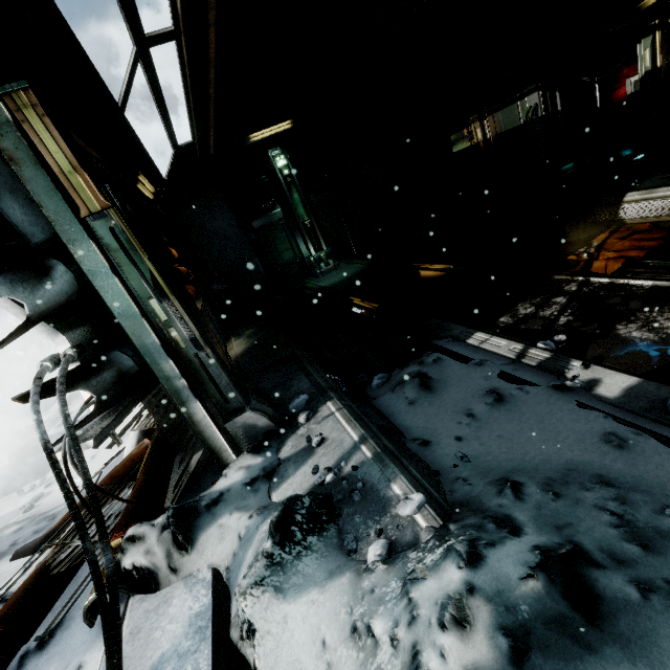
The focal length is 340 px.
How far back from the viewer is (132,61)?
3.25m

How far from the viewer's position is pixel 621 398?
7.74ft

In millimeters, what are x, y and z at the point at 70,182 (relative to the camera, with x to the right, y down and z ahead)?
(-1443, -832, 1829)

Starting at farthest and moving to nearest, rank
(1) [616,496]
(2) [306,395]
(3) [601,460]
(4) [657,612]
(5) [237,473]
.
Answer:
(2) [306,395] > (5) [237,473] > (3) [601,460] > (1) [616,496] > (4) [657,612]

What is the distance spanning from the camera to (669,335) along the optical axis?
2.76m

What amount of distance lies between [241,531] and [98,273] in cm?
182

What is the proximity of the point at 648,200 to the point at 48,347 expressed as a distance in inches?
658

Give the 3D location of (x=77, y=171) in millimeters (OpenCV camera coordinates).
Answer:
(-1400, -892, 1824)

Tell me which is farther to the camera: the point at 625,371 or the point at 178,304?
the point at 625,371

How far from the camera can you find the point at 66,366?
2.12 metres

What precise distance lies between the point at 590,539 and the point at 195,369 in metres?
2.46

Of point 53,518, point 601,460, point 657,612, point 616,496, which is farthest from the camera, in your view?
point 53,518

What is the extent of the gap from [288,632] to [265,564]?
0.95 feet

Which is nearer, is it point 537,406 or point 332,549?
point 332,549

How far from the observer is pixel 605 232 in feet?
15.8

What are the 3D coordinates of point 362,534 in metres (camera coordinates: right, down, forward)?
(0.15, 1.05, 1.76)

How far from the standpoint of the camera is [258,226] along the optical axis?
10734mm

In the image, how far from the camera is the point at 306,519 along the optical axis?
5.92 ft

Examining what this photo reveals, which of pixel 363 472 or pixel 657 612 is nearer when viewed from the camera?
pixel 657 612

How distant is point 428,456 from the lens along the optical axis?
2.43 metres

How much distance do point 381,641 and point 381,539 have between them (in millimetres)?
487

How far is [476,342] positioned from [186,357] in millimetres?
2952

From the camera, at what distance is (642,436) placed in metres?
2.07
